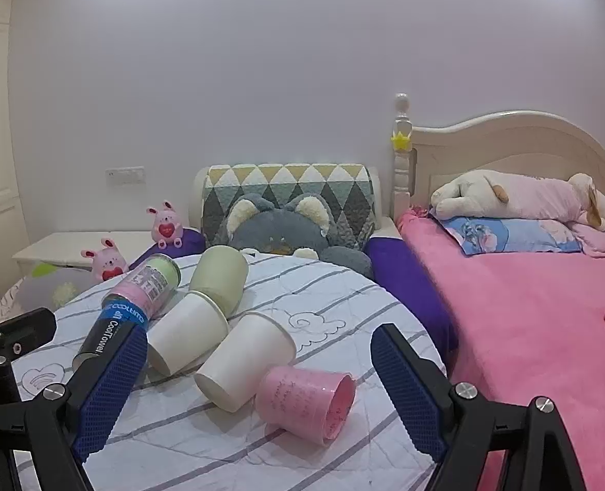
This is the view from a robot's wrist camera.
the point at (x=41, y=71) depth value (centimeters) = 114.8
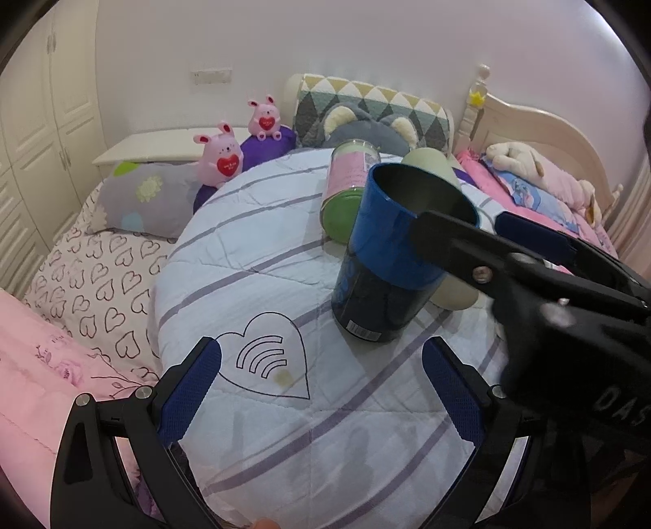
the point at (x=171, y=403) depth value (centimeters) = 6.3
